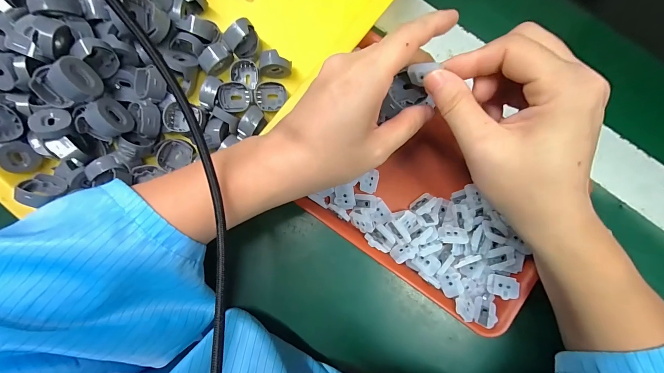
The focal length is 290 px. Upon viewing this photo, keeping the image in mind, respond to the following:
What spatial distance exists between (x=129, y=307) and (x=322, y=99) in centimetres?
18.0

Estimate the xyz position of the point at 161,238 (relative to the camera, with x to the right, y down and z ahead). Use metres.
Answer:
(-0.099, 0.030, 0.166)

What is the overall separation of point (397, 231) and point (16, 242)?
0.232m

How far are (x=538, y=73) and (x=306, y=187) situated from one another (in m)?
0.132

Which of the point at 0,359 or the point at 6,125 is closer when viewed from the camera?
the point at 0,359

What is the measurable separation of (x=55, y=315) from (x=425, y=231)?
0.795ft

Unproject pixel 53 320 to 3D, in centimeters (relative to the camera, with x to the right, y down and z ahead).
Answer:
(-15.7, 7.6, 16.2)

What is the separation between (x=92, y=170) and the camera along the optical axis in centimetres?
22.5

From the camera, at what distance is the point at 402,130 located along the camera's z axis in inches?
7.22

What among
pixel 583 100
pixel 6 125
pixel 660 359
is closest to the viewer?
pixel 583 100

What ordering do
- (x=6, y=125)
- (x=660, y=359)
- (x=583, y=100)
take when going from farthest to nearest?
(x=6, y=125) > (x=660, y=359) > (x=583, y=100)

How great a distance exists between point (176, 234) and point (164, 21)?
0.178 m

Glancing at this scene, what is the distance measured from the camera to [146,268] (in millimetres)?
166

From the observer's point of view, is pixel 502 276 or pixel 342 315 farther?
pixel 342 315

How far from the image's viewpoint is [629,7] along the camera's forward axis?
805mm

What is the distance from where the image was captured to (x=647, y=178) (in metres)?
0.256

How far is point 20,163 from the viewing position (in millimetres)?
235

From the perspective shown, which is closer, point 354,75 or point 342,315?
point 354,75

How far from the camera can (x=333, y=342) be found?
0.245 metres

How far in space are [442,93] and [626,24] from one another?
1098mm

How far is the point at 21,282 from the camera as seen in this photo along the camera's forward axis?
0.506 ft

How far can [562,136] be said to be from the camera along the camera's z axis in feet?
0.450

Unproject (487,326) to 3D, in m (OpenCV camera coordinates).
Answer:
(0.118, 0.106, 0.217)
